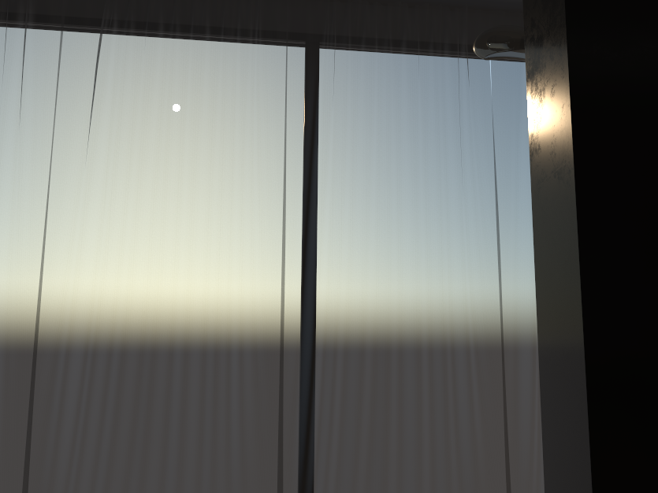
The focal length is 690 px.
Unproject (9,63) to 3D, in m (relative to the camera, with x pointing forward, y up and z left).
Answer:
(3.40, 0.87, 1.50)

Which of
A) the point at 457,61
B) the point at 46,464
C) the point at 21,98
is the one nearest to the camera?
the point at 46,464

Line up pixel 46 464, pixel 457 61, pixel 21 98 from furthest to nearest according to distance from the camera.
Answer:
pixel 457 61 > pixel 21 98 > pixel 46 464

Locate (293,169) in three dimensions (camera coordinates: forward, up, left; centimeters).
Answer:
(348, 38, 17)

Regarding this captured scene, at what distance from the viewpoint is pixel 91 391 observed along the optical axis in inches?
127

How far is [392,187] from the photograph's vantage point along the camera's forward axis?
139 inches

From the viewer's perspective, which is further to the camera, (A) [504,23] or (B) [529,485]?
(A) [504,23]

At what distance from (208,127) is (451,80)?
4.19 feet

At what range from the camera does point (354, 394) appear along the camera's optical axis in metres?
3.33

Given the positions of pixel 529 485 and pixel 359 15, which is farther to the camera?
pixel 359 15

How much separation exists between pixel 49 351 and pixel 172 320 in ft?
1.81

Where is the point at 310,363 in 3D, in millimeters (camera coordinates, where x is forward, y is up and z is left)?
(3303, -551, 83)

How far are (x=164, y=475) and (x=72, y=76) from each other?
1936 millimetres

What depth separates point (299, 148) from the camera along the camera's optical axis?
349 cm

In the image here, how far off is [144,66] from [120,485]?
6.45 feet

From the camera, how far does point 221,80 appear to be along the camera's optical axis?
3.52 metres

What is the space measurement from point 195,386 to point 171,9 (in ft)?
6.21

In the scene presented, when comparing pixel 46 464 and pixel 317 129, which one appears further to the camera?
pixel 317 129

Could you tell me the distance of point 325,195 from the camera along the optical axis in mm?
3423

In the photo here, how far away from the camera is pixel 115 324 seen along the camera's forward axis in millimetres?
3334

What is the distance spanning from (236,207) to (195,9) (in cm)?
104

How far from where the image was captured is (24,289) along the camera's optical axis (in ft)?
10.8

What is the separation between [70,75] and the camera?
11.3ft
